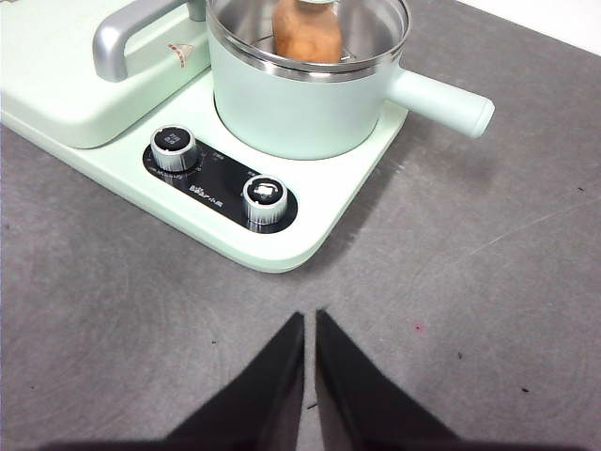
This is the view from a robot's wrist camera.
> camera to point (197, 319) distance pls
About 32.8 cm.
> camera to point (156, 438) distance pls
About 28.0 cm.
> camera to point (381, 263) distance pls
About 37.7 cm.
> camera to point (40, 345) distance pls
About 30.4 cm.
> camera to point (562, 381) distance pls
About 33.4 cm.
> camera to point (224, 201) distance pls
About 32.5 cm.
